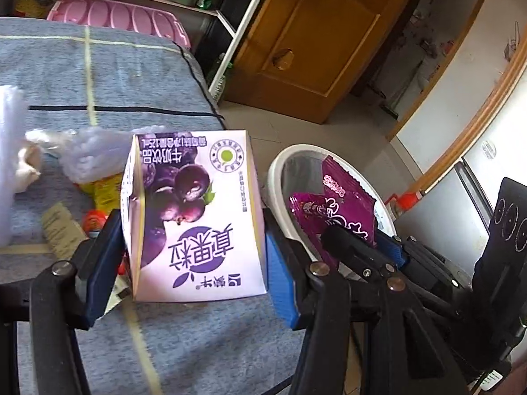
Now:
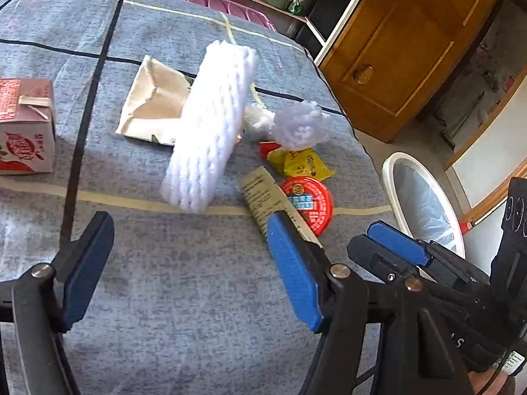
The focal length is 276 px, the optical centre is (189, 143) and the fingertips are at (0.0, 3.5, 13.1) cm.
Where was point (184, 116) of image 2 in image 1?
out of view
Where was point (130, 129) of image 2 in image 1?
out of view
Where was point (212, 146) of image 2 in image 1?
out of view
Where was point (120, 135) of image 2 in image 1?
out of view
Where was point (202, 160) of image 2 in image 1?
out of view
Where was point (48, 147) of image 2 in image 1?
out of view
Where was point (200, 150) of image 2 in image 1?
out of view
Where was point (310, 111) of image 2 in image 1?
[88, 139]
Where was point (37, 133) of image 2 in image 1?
out of view
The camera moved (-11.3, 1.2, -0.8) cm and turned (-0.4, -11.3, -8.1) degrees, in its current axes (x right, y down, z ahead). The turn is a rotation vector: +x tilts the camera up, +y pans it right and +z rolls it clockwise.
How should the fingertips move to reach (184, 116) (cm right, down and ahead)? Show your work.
In image 1: out of view, so can't triangulate
Depth by eye ≈ 17.7 cm
Right of the camera = (x - centre x) · depth / focal length = (184 - 189) · 17.7 / 276 = -0.3 cm
Down from the camera = (y - centre y) · depth / focal length = (116 - 143) · 17.7 / 276 = -1.7 cm
From the fingertips = (right, down, depth) - fingertips = (-0.3, -1.7, 17.7) - (0.0, 3.5, 13.1) = (-0.3, -5.2, 4.6) cm
Between the fingers? no
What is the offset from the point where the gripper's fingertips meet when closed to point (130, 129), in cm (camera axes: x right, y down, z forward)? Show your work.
In image 1: out of view, so can't triangulate
Depth by eye ≈ 19.9 cm
Right of the camera = (x - centre x) · depth / focal length = (130 - 189) · 19.9 / 276 = -4.3 cm
Down from the camera = (y - centre y) · depth / focal length = (129 - 143) · 19.9 / 276 = -1.0 cm
From the fingertips = (right, down, depth) - fingertips = (-4.3, -1.0, 19.9) - (0.0, 3.5, 13.1) = (-4.3, -4.5, 6.8) cm
Between the fingers? no
